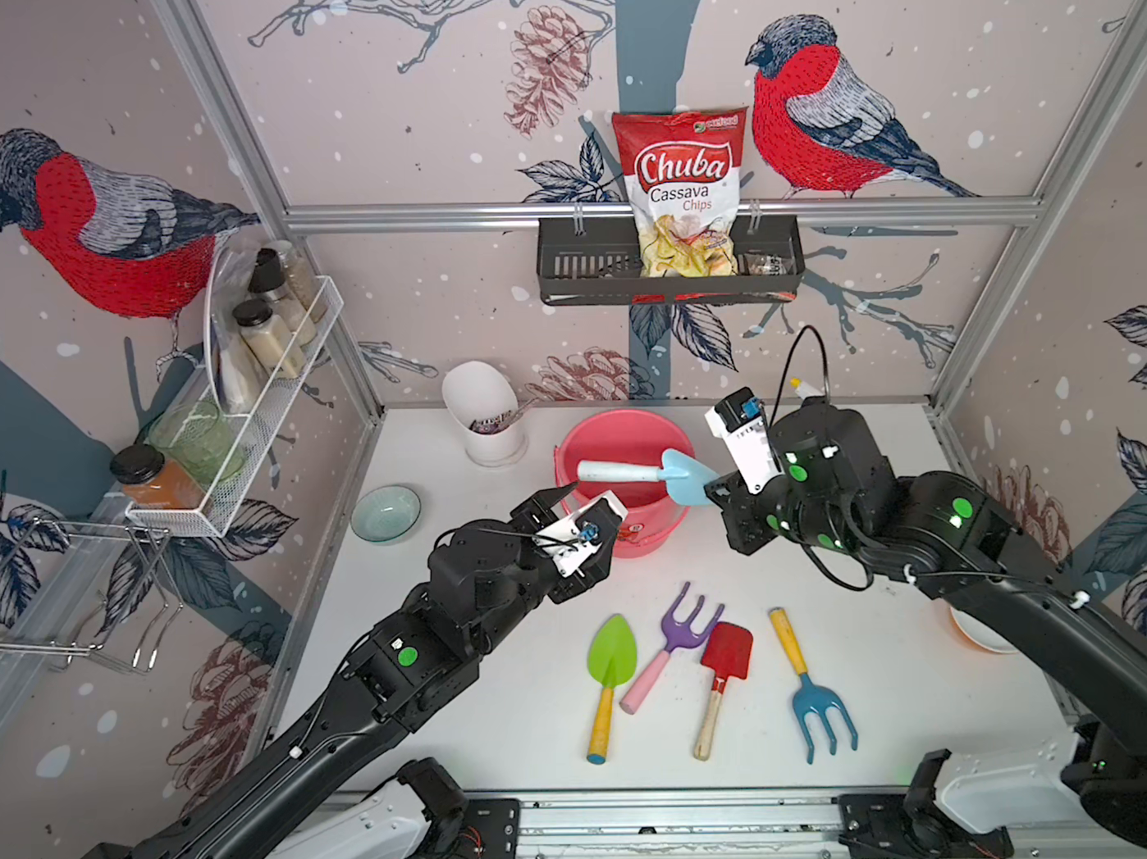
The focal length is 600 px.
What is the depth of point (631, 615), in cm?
93.4
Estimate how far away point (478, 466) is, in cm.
112.4
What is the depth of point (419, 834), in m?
0.620
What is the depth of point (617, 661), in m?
0.896
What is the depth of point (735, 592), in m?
0.960
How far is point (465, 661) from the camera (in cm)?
49.6
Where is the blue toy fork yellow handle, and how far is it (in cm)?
(808, 695), 85.2 cm
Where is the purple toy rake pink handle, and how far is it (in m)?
(674, 637), 0.913 m
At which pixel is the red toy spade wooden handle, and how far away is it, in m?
(727, 652), 0.873 m
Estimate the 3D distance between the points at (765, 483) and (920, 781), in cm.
41.9
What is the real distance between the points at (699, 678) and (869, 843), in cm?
28.2
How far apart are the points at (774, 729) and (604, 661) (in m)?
0.258
